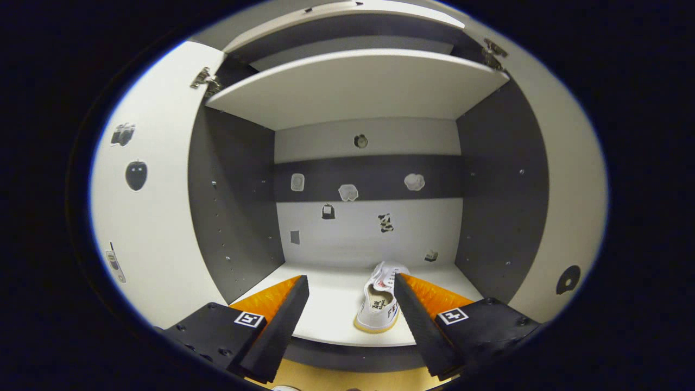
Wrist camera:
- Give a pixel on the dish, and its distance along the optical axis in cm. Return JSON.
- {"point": null, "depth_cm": null}
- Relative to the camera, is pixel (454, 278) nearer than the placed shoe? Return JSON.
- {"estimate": false}
